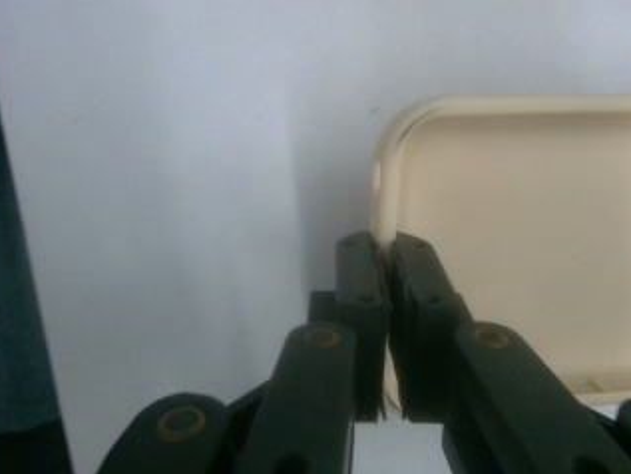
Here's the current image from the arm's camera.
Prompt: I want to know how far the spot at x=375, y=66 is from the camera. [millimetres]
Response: roughly 133 mm

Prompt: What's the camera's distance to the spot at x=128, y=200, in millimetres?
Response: roughly 127 mm

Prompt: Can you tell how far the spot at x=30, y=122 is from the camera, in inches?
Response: roughly 4.8 in

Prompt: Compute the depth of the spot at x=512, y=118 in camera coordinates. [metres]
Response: roughly 0.086 m

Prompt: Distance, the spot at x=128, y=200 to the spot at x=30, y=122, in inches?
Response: roughly 1.2 in

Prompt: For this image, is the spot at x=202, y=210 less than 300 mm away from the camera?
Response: yes

